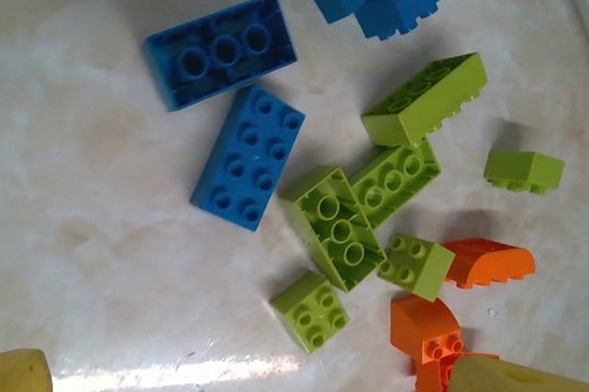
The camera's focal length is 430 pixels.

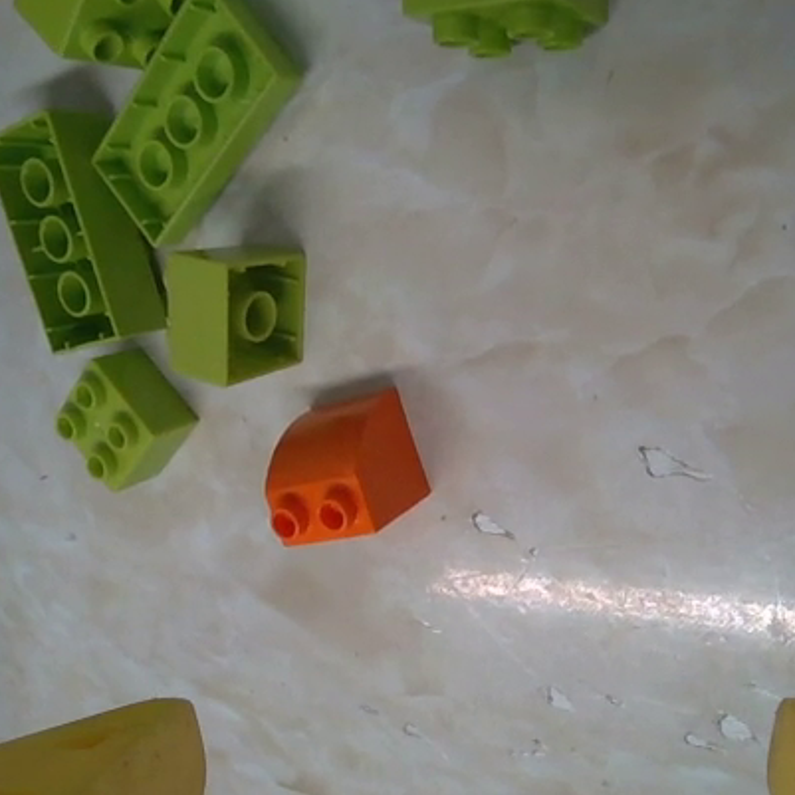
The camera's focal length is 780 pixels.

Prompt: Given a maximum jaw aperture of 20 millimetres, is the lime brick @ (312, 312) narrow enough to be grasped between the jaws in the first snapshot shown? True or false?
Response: False

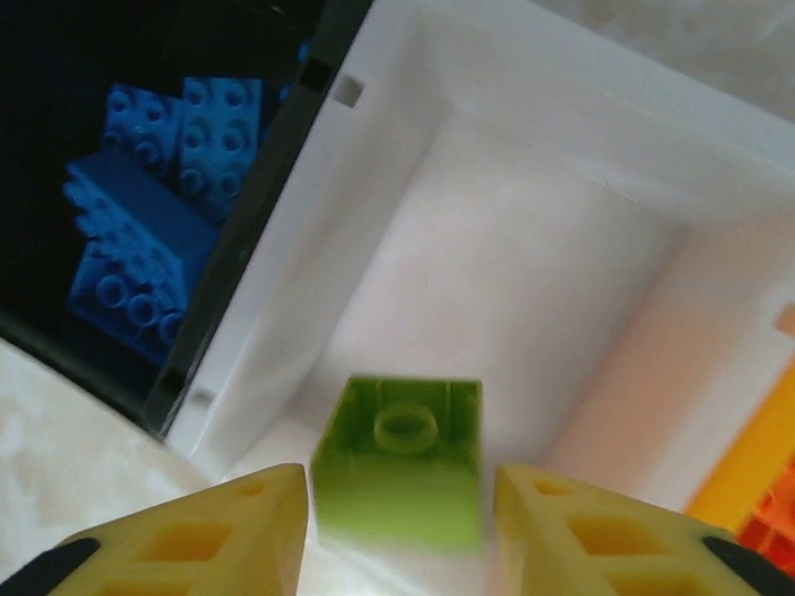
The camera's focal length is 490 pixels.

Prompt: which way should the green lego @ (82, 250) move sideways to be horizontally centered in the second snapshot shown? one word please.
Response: right

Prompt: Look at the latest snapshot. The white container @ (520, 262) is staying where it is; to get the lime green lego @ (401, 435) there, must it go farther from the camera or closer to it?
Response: farther

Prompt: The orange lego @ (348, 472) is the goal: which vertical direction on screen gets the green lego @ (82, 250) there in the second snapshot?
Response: down

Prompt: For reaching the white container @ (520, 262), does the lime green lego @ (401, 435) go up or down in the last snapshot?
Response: up

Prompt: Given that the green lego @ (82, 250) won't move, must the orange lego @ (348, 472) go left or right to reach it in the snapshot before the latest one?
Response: left

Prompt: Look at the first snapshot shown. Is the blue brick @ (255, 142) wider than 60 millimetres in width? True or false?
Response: False

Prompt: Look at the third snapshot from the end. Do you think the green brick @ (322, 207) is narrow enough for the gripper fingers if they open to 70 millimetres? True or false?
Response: True

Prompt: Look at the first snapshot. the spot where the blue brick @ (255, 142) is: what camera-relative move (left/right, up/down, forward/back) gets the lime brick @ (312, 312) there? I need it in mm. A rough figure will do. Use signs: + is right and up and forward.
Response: -32, +86, -33

